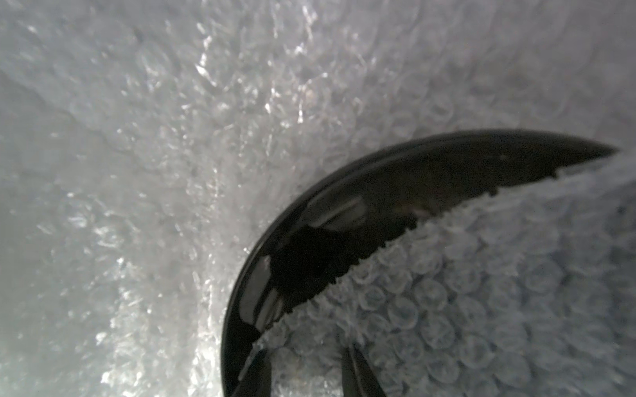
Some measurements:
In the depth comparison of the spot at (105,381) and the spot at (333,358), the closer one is the spot at (333,358).
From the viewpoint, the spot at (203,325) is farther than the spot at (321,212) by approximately 21 millimeters.
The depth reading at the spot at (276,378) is 88 millimeters.
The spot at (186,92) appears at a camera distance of 91 millimeters.
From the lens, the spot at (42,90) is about 93 millimeters away.
